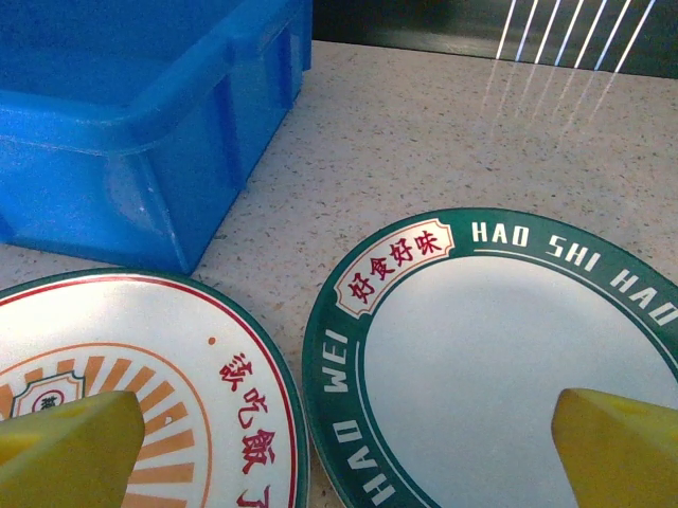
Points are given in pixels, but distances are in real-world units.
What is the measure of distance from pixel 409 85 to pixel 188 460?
0.33 m

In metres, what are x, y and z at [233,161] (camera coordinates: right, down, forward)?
(-0.058, -0.053, 0.224)

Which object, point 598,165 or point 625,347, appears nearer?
point 625,347

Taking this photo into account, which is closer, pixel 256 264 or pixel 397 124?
pixel 256 264

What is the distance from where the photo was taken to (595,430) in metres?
0.08

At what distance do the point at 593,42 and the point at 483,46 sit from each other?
96mm

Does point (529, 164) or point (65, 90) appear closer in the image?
point (529, 164)

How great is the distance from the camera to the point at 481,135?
1.015 ft

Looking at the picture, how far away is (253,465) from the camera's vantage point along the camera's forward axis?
0.476 ft

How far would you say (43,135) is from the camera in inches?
5.33

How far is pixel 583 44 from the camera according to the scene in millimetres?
378

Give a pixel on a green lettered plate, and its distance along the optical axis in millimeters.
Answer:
(510, 359), 187 millimeters

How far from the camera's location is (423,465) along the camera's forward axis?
6.13 inches

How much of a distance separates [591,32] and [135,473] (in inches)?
18.38

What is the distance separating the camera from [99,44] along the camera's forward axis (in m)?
0.36

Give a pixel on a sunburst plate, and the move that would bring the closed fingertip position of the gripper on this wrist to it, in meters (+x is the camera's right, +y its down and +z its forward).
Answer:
(235,423), offset (-0.041, 0.028, 0.063)

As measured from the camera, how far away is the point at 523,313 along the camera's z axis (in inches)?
8.00

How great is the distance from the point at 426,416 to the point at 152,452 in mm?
106

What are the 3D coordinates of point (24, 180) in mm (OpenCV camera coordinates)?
(-130, -32, 169)
